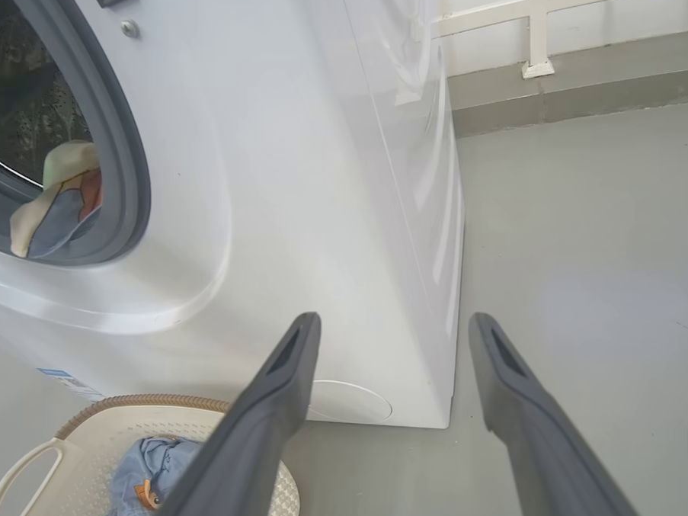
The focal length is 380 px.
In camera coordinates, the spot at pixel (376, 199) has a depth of 20.2 cm.
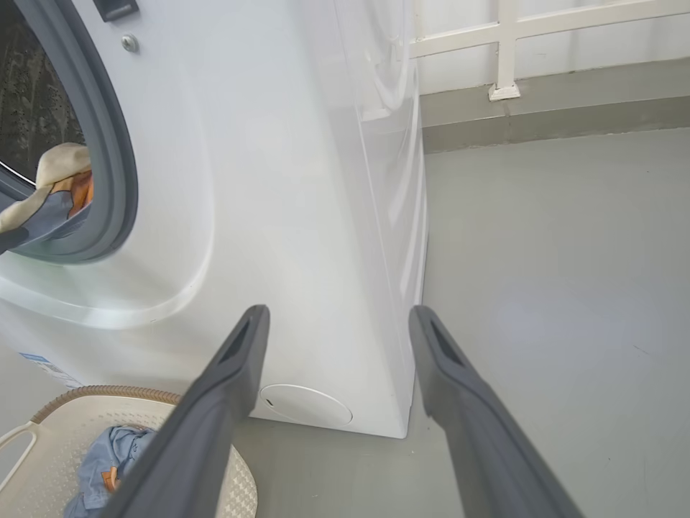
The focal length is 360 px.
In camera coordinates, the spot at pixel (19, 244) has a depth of 26.4 cm.
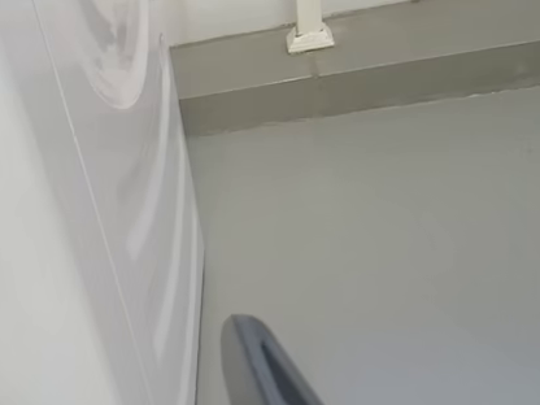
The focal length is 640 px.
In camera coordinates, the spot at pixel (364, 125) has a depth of 95.6 cm.
